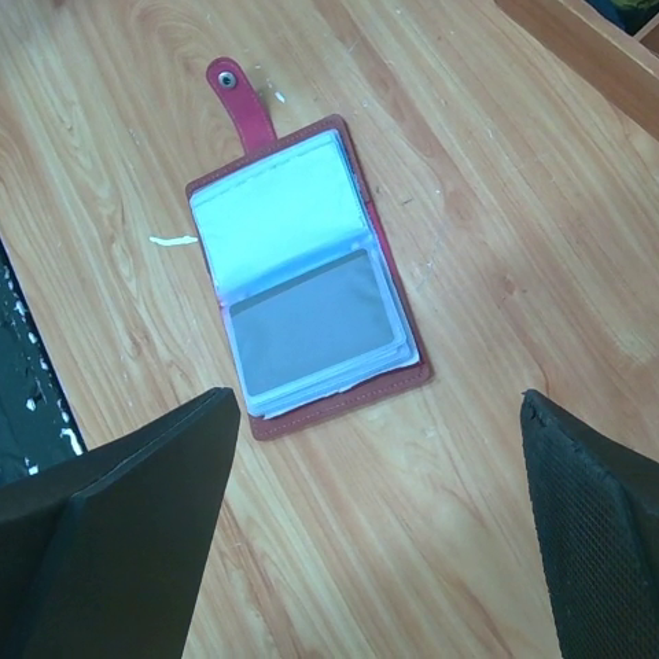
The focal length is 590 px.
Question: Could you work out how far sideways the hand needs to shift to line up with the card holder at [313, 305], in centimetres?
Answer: left: 3.8 cm

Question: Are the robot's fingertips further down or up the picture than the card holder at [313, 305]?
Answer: down

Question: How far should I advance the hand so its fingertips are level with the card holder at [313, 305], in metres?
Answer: 0.128 m

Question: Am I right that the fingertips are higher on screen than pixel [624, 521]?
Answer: yes

